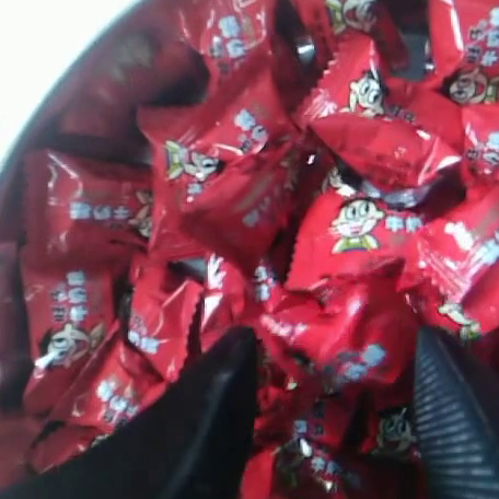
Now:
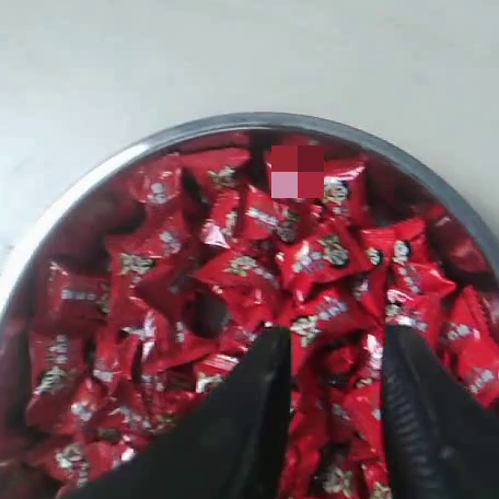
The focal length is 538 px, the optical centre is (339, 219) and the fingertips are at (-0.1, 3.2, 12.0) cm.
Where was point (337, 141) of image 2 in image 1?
out of view
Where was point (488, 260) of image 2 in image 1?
out of view
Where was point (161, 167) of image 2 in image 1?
out of view
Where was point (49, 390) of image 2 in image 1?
[61, 362]
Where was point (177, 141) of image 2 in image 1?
out of view
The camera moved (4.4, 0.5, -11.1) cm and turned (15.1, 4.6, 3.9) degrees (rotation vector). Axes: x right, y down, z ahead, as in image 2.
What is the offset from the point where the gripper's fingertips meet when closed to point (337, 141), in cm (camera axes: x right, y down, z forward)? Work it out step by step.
Match in image 1: out of view, so can't triangulate
Depth ≈ 24.2 cm
Right of the camera = (x - centre x) × depth / focal length = (337 - 339) × 24.2 / 538 = -0.1 cm
Down from the camera = (y - centre y) × depth / focal length = (141 - 219) × 24.2 / 538 = -3.5 cm
Offset = (right, down, depth) - fingertips = (-0.1, -3.5, 24.2) - (-0.1, 3.2, 12.0) = (0.0, -6.7, 12.2) cm
Is that point where the fingertips would close? no
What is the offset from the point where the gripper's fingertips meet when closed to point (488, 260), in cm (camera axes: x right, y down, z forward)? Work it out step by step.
Match in image 1: out of view, so can't triangulate
Depth ≈ 22.2 cm
Right of the camera = (x - centre x) × depth / focal length = (488 - 339) × 22.2 / 538 = 6.1 cm
Down from the camera = (y - centre y) × depth / focal length = (260 - 219) × 22.2 / 538 = 1.7 cm
Offset = (right, down, depth) - fingertips = (6.1, 1.7, 22.2) - (-0.1, 3.2, 12.0) = (6.2, -1.5, 10.2) cm
Is that point where the fingertips would close? no
